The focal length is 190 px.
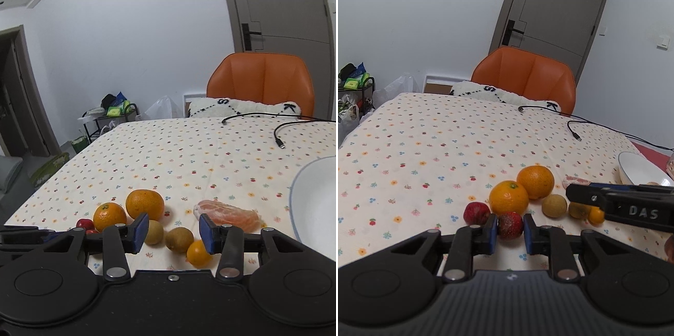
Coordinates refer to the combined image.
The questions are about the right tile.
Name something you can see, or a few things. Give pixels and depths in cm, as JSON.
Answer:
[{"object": "orange chair", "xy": [526, 75], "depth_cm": 84.2}, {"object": "strawberry", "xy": [510, 225], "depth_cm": 14.1}]

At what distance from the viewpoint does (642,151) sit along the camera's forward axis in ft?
1.83

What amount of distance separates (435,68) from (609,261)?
1.75 m

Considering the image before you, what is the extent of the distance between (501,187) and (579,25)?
6.118 ft

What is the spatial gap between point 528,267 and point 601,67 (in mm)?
1703

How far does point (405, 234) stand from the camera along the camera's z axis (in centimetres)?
14.5

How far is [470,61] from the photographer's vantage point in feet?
4.73

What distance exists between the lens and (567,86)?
0.78 metres

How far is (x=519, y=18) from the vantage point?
4.075 feet

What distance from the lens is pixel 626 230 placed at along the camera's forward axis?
0.706ft

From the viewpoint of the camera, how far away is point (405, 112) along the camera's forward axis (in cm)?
32.9

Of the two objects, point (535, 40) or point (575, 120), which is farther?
point (535, 40)

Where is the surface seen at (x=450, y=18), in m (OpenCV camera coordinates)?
(-0.463, -1.221, 1.165)

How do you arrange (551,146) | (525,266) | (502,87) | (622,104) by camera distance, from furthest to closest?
1. (622,104)
2. (502,87)
3. (551,146)
4. (525,266)

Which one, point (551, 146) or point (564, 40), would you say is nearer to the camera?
point (551, 146)

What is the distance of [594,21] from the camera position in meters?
1.28

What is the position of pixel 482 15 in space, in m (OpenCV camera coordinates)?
(-0.206, -1.247, 1.199)

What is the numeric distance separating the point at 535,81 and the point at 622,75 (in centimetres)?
81.3
